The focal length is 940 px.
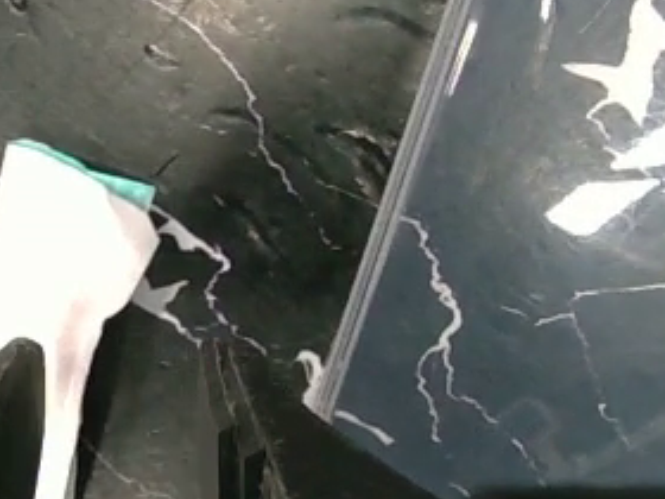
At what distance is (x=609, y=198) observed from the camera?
0.508 ft

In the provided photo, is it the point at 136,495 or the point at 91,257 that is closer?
the point at 91,257

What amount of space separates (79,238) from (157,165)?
0.061ft

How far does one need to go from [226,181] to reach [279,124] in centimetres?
1.3

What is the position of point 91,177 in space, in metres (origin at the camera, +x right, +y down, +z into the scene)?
(-0.041, -0.012, 0.155)

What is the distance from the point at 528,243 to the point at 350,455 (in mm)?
72

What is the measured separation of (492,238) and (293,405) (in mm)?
58

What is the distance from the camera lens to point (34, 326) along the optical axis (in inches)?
6.30

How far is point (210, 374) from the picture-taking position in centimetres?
13.1

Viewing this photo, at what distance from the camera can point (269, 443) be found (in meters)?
0.097

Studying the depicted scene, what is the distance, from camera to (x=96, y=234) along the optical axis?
156mm

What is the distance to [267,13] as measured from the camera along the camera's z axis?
15.0 centimetres

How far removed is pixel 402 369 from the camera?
166 millimetres

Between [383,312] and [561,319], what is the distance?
0.094 ft

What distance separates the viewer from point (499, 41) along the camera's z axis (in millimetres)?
149

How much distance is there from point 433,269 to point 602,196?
2.8 cm

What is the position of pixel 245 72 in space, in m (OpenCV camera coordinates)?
(-0.014, -0.029, 0.153)

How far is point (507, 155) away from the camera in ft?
0.505

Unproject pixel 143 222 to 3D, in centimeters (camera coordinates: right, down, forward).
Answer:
(-3.2, -0.5, 15.6)
